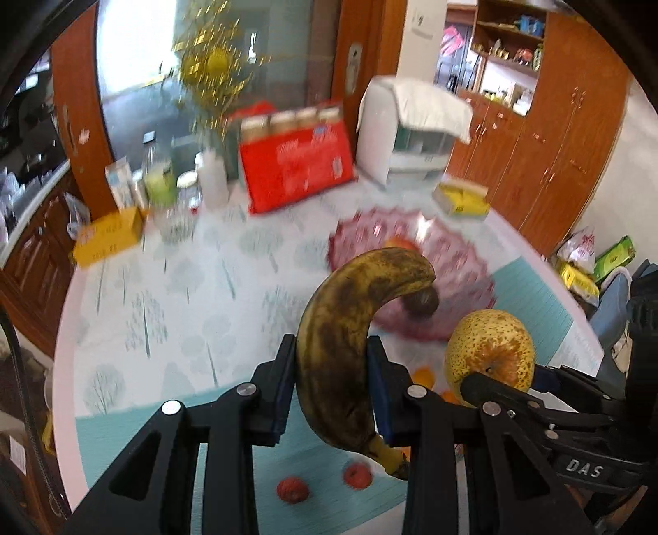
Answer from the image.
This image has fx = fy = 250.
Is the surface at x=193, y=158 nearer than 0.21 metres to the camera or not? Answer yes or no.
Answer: no
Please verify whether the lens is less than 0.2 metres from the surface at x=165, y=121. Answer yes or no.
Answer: no
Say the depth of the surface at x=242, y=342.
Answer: 0.328 metres
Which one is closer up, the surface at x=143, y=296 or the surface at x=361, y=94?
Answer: the surface at x=143, y=296
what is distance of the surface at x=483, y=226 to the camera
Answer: 0.575 metres
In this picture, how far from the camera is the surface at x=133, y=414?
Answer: 0.230 metres
